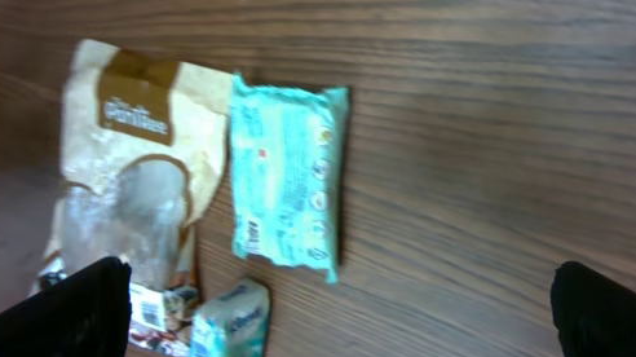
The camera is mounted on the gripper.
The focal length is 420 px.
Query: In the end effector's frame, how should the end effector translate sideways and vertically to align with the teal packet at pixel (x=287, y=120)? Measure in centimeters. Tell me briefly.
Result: Shift 3.9 centimeters left and 2.9 centimeters down.
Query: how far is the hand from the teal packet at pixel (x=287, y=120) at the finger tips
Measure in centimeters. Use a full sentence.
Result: The separation between the fingertips and the teal packet at pixel (x=287, y=120) measures 16.3 centimeters.
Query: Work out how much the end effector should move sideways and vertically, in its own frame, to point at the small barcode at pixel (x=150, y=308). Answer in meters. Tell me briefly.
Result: Move the gripper 0.148 meters left and 0.176 meters down.
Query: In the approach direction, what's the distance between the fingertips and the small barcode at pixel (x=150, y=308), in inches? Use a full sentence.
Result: Projected onto the approach axis, the distance from the fingertips to the small barcode at pixel (x=150, y=308) comes to 5.9 inches.
